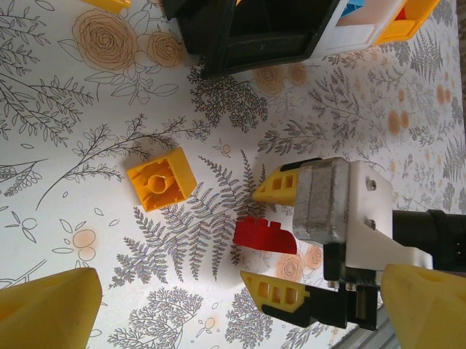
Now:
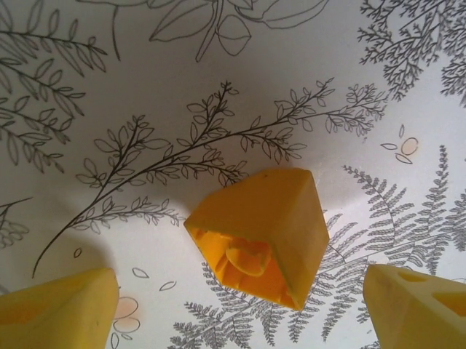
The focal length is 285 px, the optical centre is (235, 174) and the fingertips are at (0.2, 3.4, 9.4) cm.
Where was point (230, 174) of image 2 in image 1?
[145, 155]
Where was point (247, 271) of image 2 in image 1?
[159, 191]
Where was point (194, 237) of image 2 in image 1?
[131, 178]
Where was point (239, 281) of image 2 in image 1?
[155, 203]
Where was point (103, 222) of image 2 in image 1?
[81, 176]
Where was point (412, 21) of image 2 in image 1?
[210, 98]
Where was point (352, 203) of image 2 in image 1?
[207, 177]
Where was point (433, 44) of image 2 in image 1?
[221, 107]
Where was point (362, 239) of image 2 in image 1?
[218, 199]
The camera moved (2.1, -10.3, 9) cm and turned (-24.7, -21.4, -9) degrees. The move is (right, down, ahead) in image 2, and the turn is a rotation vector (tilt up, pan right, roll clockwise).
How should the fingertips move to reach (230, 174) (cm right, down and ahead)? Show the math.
Match in image 1: (145, 155)
Lens distortion: small
Without the rotation = (145, 155) rotated by (24.7, 21.4, 9) degrees = (266, 15)
Disparity in y = 15 - 174 = -159 px
Pixels from centre = 15 - 174 = -159 px
Depth = (focal length · move down - pixels from centre · move ahead) / disparity = (285 · (-10.3) - (-159) · 9) / (-159) = (-2935.5 - (-1431)) / (-159) = -1504.5 / (-159) = 9.5 cm
Right of the camera = (x - centre x) · depth / focal length = (230 - 235) · 9.5 / 285 = -0.2 cm
Down from the camera = (y - centre y) · depth / focal length = (174 - 174) · 9.5 / 285 = 0.0 cm
From the fingertips = (right, down, depth) - fingertips = (-0.2, 0.0, 9.5) - (0.2, 3.4, 9.4) = (-0.4, -3.4, 0.1) cm
Between the fingers? no
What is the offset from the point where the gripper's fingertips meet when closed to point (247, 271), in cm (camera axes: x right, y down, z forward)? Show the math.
Match in image 1: (159, 191)
Lens distortion: small
Without the rotation = (159, 191) rotated by (24.7, 21.4, 9) degrees = (275, 59)
Disparity in y = 59 - 271 = -212 px
Pixels from centre = 59 - 174 = -115 px
Depth = (focal length · move down - pixels from centre · move ahead) / disparity = (285 · (-10.3) - (-115) · 9) / (-212) = (-2935.5 - (-1035)) / (-212) = -1900.5 / (-212) = 9.0 cm
Right of the camera = (x - centre x) · depth / focal length = (247 - 235) · 9.0 / 285 = 0.4 cm
Down from the camera = (y - centre y) · depth / focal length = (271 - 174) · 9.0 / 285 = 3.1 cm
From the fingertips = (right, down, depth) - fingertips = (0.4, 3.1, 9.0) - (0.2, 3.4, 9.4) = (0.2, -0.3, -0.4) cm
Between the fingers? yes
